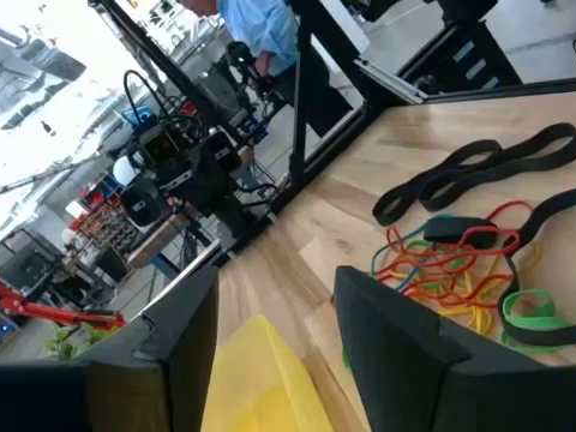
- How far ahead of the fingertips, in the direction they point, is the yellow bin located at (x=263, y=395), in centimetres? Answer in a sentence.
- Projected onto the approach axis, the distance from the fingertips to the yellow bin located at (x=263, y=395) comes to 20.6cm.
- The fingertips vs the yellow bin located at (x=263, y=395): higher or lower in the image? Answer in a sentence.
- In the image, the fingertips appear higher than the yellow bin located at (x=263, y=395).
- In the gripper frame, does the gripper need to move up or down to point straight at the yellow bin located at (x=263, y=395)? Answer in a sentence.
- To aim directly at the yellow bin located at (x=263, y=395), the end effector must shift, in its own frame, down.
